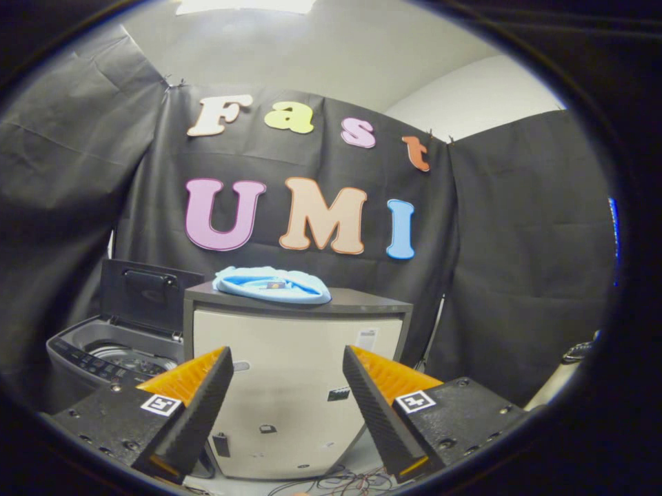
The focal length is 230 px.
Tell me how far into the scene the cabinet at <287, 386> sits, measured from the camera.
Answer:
Roughly 28 centimetres.
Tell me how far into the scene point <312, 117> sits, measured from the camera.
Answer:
Roughly 86 centimetres.
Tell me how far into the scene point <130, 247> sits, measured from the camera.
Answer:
Roughly 57 centimetres.
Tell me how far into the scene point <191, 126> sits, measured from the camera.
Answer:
Roughly 68 centimetres.
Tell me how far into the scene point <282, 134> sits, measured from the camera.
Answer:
Roughly 81 centimetres.
